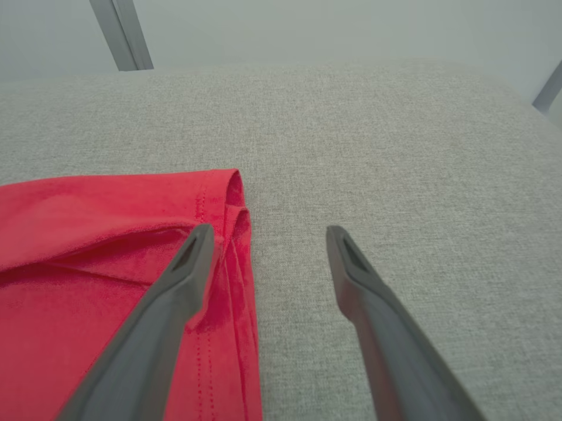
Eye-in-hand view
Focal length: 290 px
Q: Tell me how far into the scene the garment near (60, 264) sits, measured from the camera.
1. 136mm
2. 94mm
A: 1
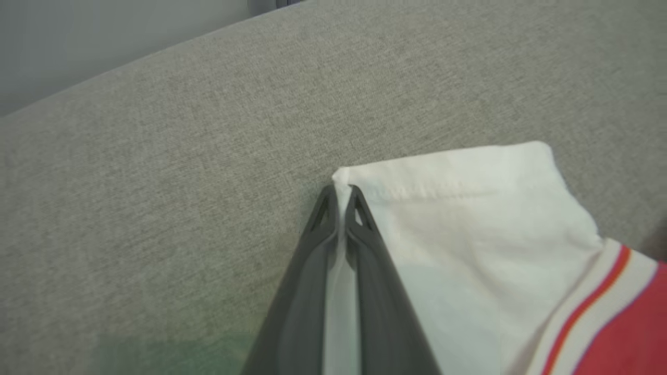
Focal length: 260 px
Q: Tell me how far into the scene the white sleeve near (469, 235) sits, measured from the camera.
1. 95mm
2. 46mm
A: 1
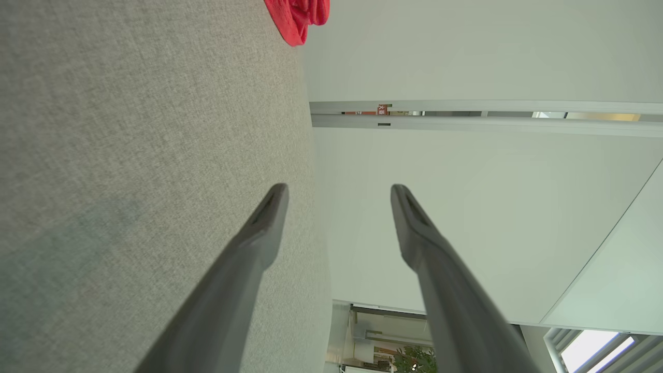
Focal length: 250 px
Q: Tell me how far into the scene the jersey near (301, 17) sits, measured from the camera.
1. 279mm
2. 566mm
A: 1
